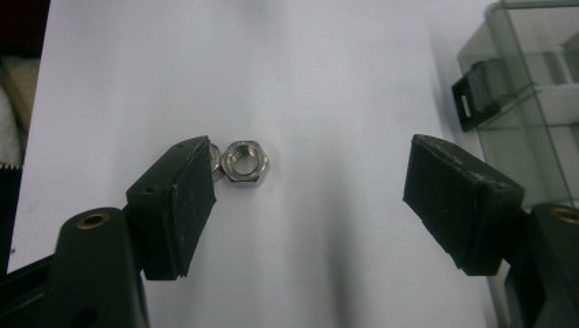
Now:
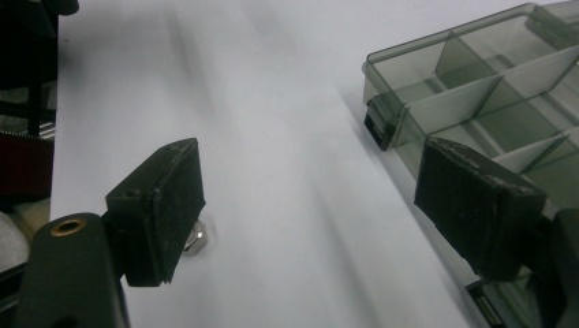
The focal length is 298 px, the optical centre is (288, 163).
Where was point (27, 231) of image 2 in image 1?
[13, 93]
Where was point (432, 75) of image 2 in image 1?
[557, 49]
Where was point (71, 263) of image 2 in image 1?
on the gripper
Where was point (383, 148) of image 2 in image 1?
[465, 128]
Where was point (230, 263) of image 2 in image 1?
[243, 211]
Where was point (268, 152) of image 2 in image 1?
[320, 87]
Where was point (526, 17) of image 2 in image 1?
out of view
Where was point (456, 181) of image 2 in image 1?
on the gripper
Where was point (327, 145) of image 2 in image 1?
[394, 101]
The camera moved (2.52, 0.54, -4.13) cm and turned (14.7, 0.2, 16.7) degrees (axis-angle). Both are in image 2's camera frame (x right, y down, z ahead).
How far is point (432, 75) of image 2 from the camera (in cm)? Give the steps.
In image 1: (557, 49)
Lens distortion: small
Without the rotation = (557, 49) rotated by (-14.7, -0.2, -16.7) degrees = (502, 66)
Disparity in x = 502 - 432 = 70 px
Pixels from centre = 502 - 288 = 214 px
Depth = (focal length * move right - pixels from centre * move ahead) / disparity = (298 * 2.52 - 214 * (-4.13)) / 70 = (750.96 - (-883.82)) / 70 = 1634.78 / 70 = 23.4 cm
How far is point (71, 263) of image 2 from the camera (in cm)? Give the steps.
In image 1: it moves with the camera, so can't triangulate
Depth ~ 5.7 cm
